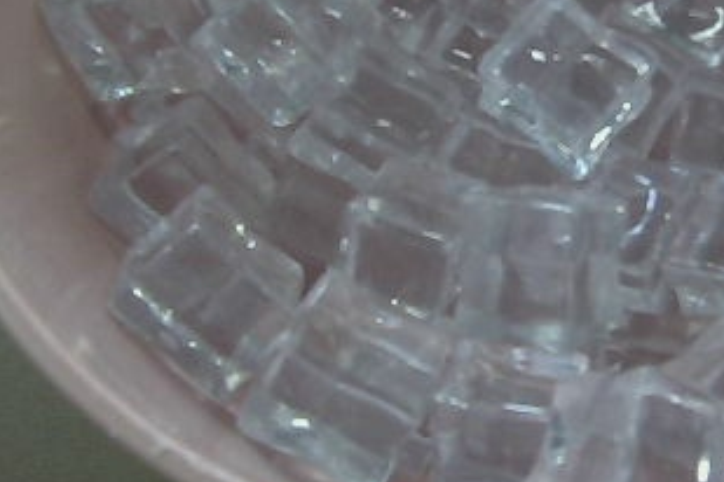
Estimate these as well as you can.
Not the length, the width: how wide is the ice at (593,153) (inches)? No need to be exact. roughly 1 inch
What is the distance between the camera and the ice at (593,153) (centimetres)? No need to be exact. roughly 19 centimetres
